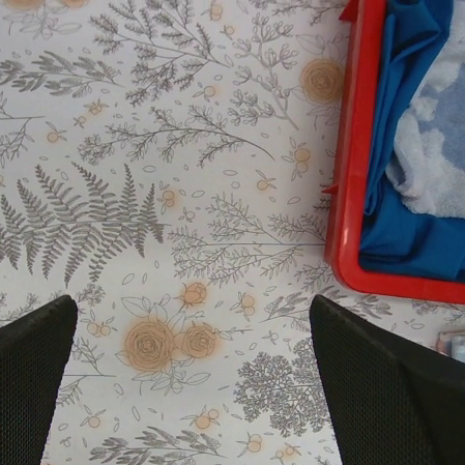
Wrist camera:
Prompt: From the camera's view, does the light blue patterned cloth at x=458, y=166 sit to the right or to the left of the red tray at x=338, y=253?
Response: right

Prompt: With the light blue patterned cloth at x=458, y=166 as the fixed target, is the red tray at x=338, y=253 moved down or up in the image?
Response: up

